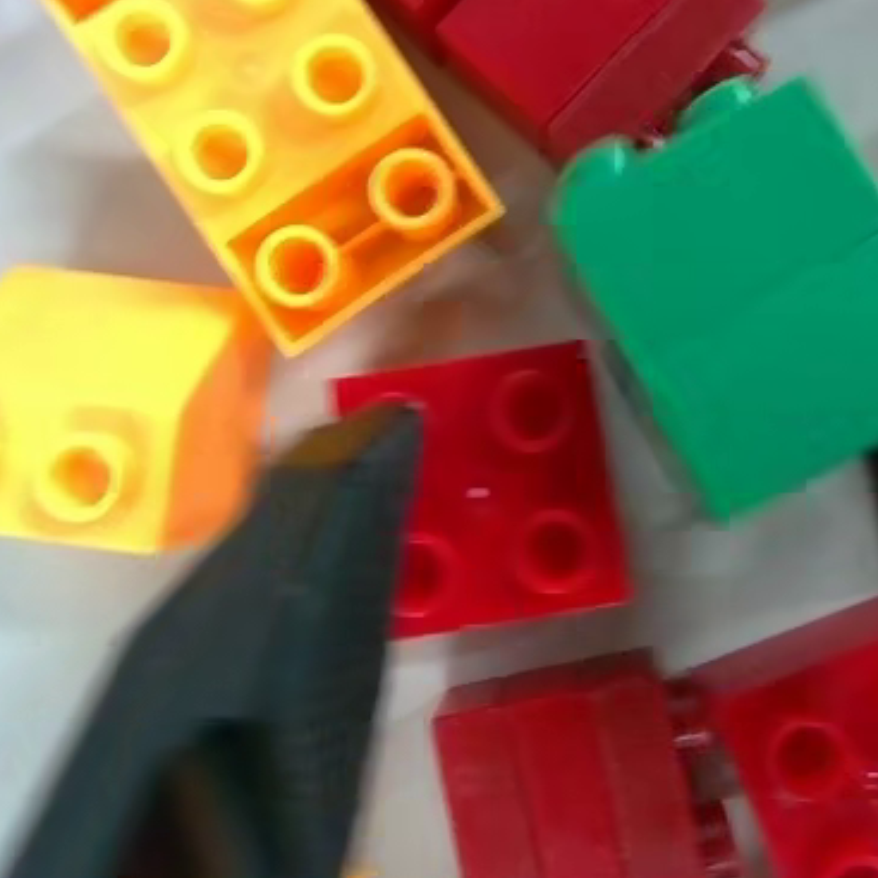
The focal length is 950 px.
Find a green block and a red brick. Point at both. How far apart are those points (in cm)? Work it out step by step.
Green block: at (766, 295), depth ≈ 9.2 cm
Red brick: at (486, 486), depth ≈ 10.7 cm
Gap in the image plane ≈ 3.5 cm
Depth gap = 10.7 - 9.2 = 1.5 cm
Straight-line distance = sqrt(gap in the image plane^2 + depth gap^2) = sqrt(3.5^2 + 1.5^2) = 3.8 cm
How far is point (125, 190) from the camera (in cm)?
13.0
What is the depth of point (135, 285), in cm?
11.7
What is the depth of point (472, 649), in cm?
12.1
